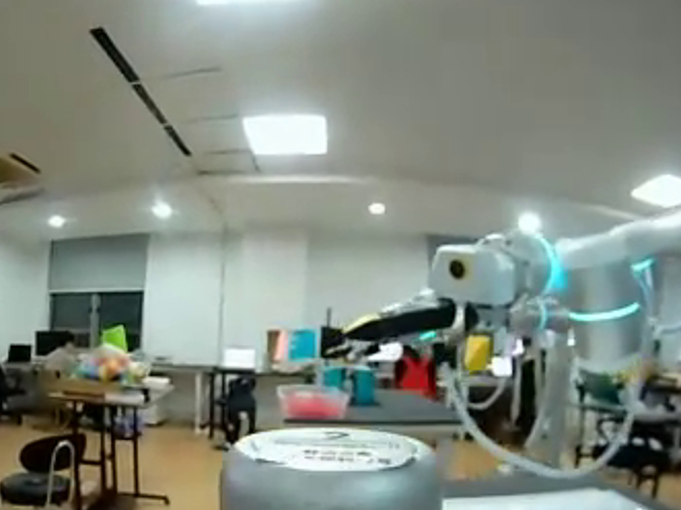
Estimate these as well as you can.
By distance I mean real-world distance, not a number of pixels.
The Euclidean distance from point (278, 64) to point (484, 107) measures 1.42m.
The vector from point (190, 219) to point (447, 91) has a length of 3.40m.
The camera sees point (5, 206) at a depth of 3.81m.
